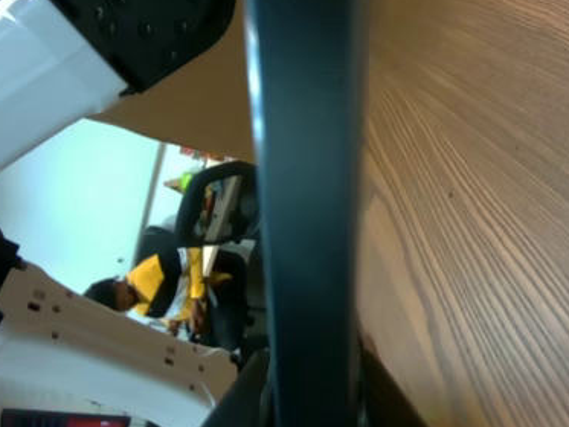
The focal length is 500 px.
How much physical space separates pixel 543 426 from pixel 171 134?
68.1cm

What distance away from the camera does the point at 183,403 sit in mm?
383

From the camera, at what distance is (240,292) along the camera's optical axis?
2.315 meters

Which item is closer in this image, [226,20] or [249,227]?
[226,20]

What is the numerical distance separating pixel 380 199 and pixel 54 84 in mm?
411

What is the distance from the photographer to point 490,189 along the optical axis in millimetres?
380

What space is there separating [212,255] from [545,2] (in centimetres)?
195.0

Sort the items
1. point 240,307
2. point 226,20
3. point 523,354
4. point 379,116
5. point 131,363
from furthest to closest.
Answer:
point 240,307 → point 379,116 → point 131,363 → point 523,354 → point 226,20

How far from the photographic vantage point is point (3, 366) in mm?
331

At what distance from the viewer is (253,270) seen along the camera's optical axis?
2286 mm

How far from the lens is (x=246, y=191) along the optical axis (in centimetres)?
201.3

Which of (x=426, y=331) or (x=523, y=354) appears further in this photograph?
(x=426, y=331)

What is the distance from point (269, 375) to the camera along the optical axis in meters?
0.081

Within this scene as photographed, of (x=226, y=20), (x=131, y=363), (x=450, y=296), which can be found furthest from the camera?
(x=450, y=296)

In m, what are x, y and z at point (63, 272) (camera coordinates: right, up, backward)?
(-1.001, -0.265, -2.322)

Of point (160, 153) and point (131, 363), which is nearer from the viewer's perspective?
point (131, 363)

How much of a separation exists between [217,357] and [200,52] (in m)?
0.296

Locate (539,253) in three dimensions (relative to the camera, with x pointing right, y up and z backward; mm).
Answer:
(170, -27, -321)

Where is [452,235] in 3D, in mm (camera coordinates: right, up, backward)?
(144, -19, -416)

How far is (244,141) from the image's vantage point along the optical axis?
852mm

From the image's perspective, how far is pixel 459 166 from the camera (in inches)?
16.70

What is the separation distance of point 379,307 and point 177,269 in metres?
1.836

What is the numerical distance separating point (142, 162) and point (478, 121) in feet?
6.569
